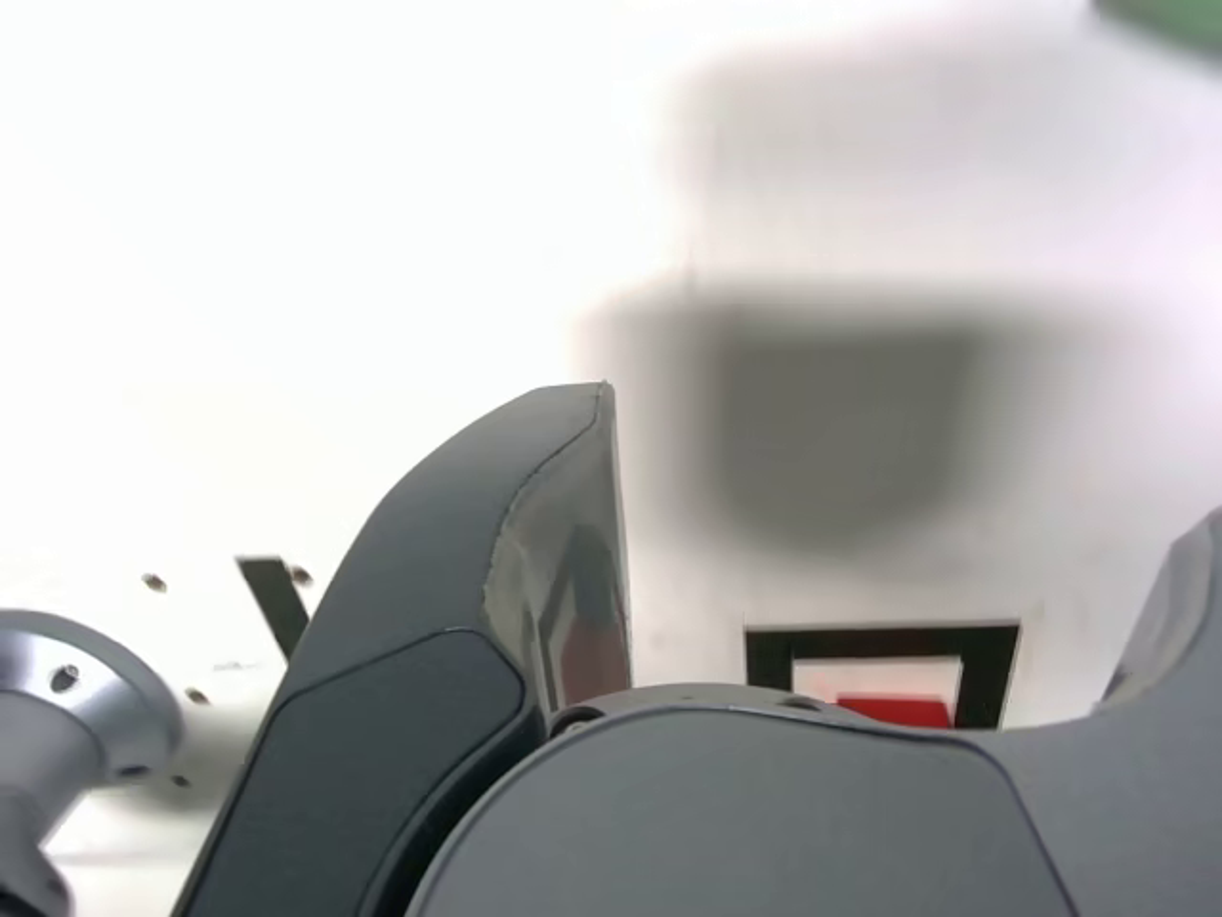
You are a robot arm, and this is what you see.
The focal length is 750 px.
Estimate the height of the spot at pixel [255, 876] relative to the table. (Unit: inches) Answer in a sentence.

Its height is 7.0 inches.

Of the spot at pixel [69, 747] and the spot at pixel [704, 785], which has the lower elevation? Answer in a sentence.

It's the spot at pixel [69, 747].

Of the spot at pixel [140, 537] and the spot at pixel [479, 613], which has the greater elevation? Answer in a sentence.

The spot at pixel [479, 613] is higher.

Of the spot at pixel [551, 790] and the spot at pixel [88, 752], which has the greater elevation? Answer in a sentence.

The spot at pixel [551, 790] is higher.

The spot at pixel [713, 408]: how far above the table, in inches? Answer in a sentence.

Its height is 0.0 inches.

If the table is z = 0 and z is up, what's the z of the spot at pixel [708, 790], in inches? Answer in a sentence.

It's 6.8 inches up.

